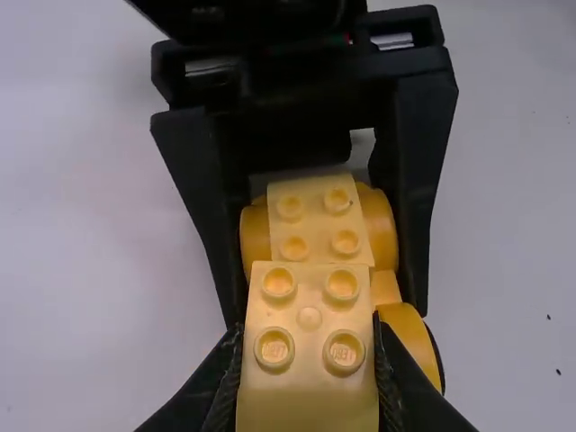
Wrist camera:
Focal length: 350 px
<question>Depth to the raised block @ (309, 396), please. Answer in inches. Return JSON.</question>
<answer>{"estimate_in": 3.2}</answer>
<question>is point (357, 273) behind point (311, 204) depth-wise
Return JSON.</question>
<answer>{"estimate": false}</answer>
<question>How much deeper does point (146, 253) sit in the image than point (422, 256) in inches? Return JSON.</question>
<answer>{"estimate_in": 1.5}</answer>
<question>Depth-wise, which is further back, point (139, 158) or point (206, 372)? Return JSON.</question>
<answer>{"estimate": "point (139, 158)"}</answer>
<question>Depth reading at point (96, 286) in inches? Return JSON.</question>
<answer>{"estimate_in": 5.8}</answer>
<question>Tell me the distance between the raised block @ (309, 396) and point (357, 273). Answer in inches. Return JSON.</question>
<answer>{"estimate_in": 1.3}</answer>
